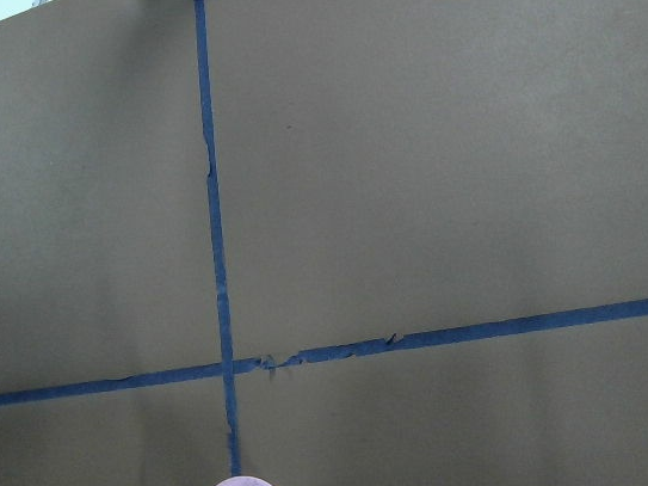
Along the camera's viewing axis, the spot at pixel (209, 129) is 0.48 m out.
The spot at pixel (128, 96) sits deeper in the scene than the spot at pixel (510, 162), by 0.12 m.
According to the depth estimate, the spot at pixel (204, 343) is 0.44 m from the camera.
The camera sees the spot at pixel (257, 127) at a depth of 0.46 m.
